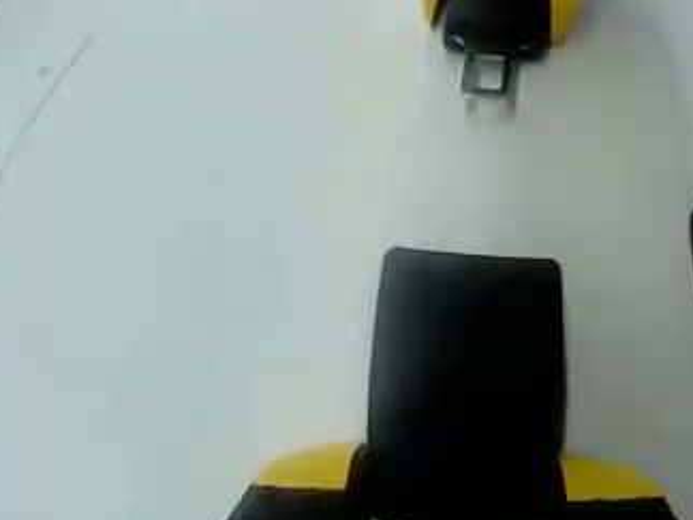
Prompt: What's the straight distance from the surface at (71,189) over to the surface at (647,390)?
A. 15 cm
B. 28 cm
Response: B.

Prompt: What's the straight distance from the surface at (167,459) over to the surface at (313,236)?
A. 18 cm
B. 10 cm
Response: B.

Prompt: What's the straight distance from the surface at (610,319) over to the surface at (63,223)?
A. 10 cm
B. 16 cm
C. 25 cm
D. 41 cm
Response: C.

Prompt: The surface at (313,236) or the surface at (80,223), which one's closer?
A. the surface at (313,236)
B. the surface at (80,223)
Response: A.

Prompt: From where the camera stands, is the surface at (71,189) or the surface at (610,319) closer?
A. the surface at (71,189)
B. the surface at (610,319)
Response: B.

